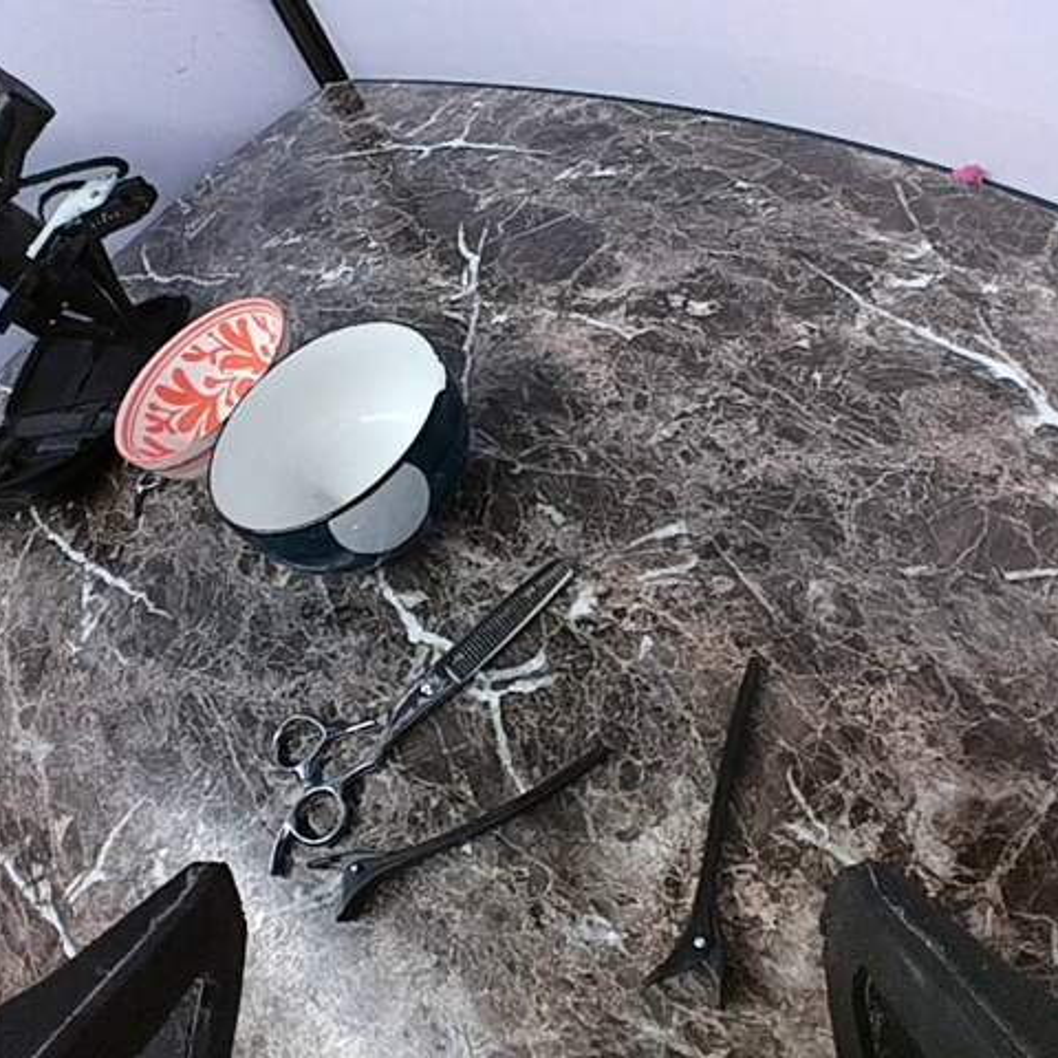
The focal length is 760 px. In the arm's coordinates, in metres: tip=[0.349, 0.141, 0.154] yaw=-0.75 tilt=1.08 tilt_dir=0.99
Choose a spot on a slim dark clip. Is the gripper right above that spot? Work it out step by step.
Slim dark clip: at (699, 946)
Going straight down, the gripper lands at: (671, 951)
Error right in the image ≈ 0.009 m
Error up in the image ≈ 0.000 m
Image right, in the arm's axes = (cos(yaw), sin(yaw)) = (cos(-0.75), sin(-0.75)) = (0.732, -0.682)
Image up, in the arm's axes = (-sin(yaw), cos(yaw)) = (0.682, 0.732)
Move = error right × image right + error up × image up = 0.009 × (0.732, -0.682) + 0.000 × (0.682, 0.732) = (0.007, -0.006) m
Target = tip + move = (0.349, 0.141) + (0.007, -0.006) = (0.356, 0.135) m
Distance to move = √(0.007² + (-0.006)²) = 0.009 m
Lined up (within 0.02 m)? 0.009 < 0.02, so yes
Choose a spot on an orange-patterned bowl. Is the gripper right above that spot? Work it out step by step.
Orange-patterned bowl: at (177, 408)
Going straight down, the gripper lands at: (671, 951)
Error right in the image ≈ -0.251 m
Error up in the image ≈ 0.276 m
Image right, in the arm's axes = (cos(yaw), sin(yaw)) = (cos(-0.75), sin(-0.75)) = (0.732, -0.682)
Image up, in the arm's axes = (-sin(yaw), cos(yaw)) = (0.682, 0.732)
Move = error right × image right + error up × image up = -0.251 × (0.732, -0.682) + 0.276 × (0.682, 0.732) = (0.005, 0.373) m
Target = tip + move = (0.349, 0.141) + (0.005, 0.373) = (0.354, 0.514) m
Distance to move = √(0.005² + 0.373²) = 0.373 m
Lined up (within 0.02 m)? 0.373 ≥ 0.02, so no
